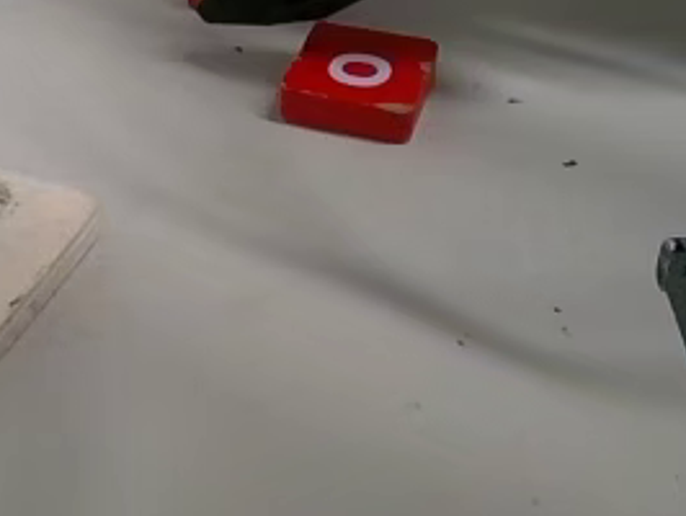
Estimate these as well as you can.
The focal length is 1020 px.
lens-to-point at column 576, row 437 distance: 0.17 m
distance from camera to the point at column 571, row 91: 0.25 m
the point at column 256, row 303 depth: 0.19 m
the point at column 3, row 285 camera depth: 0.18 m
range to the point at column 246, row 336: 0.18 m
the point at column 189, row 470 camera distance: 0.16 m
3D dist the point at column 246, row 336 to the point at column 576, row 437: 0.06 m
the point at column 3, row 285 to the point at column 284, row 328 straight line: 0.05 m
